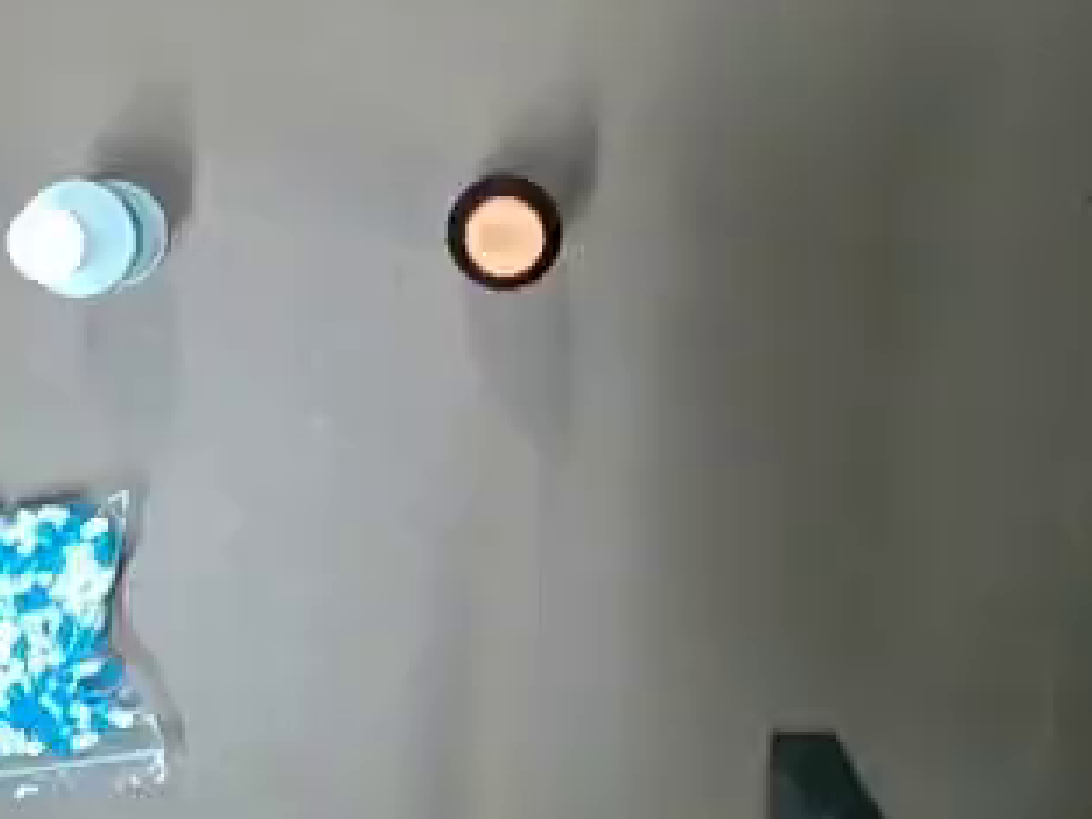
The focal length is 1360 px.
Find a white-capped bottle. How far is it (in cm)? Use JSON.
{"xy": [85, 232], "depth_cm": 51.0}
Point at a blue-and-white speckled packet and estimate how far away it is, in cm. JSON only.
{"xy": [47, 628], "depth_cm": 60.6}
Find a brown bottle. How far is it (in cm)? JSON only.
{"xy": [502, 232], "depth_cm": 49.7}
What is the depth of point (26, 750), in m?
0.616
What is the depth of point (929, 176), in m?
0.583
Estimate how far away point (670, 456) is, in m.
0.597
